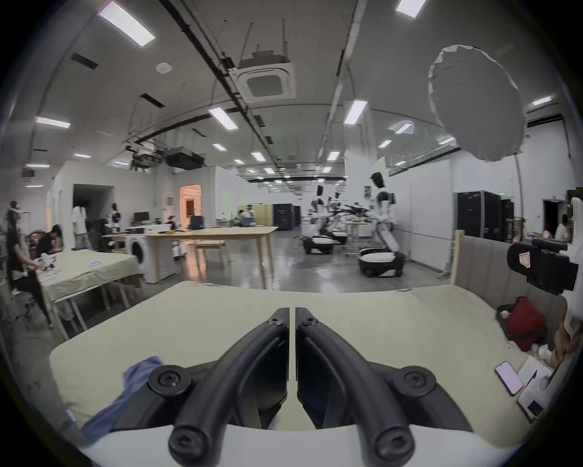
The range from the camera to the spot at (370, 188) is 513.9 centimeters.
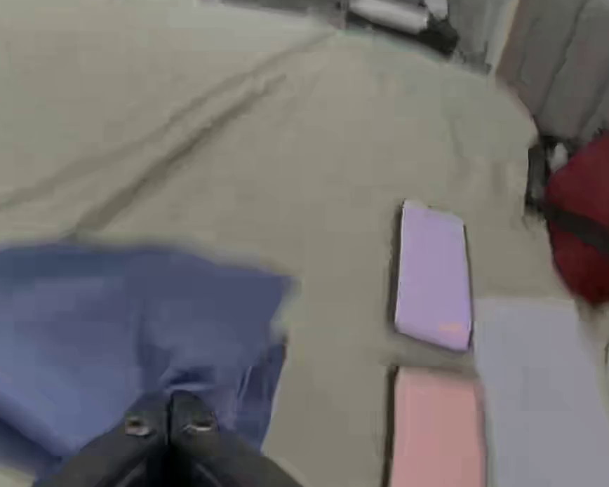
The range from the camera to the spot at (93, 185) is 32.4 centimeters.
